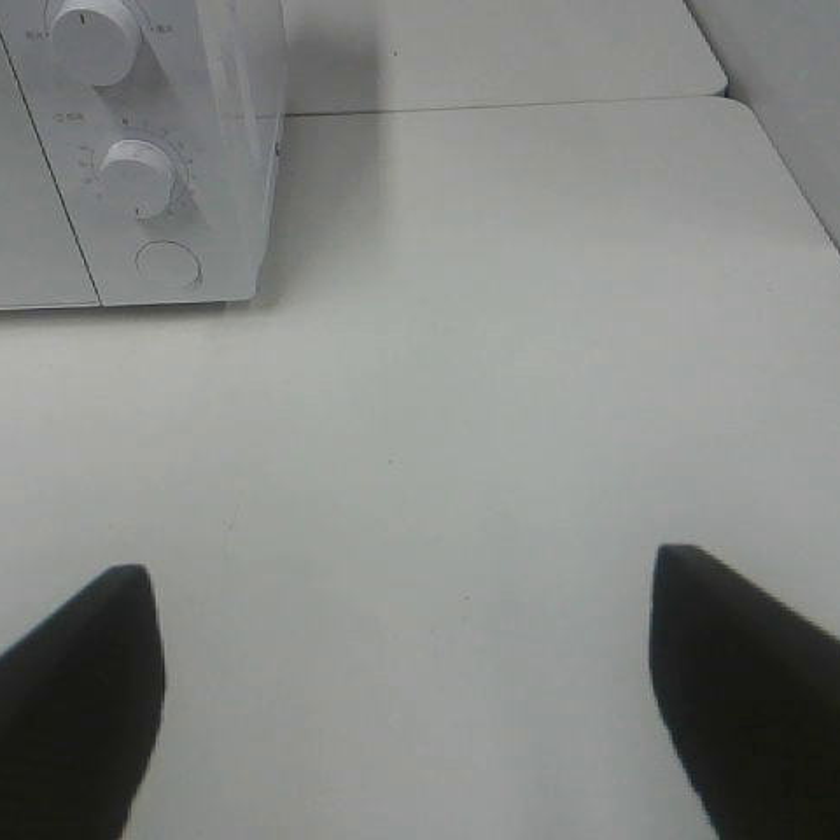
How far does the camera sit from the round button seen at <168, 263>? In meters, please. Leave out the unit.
0.499
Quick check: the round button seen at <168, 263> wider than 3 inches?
no
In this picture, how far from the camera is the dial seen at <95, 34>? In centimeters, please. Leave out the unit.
38.3
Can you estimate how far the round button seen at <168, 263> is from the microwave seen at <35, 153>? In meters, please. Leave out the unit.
0.091
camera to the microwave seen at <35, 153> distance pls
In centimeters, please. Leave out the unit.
44.0
